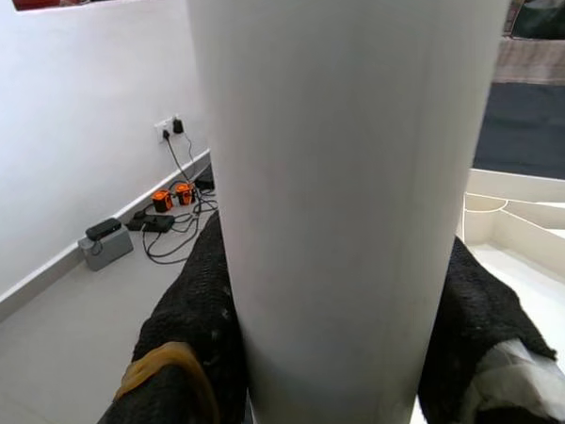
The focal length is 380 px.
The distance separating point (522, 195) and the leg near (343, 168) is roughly 380 mm.
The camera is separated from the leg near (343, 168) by 52 mm.
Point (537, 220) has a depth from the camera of 340 mm.
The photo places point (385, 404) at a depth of 63 mm.
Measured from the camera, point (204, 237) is 77 mm away.
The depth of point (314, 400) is 61 mm.
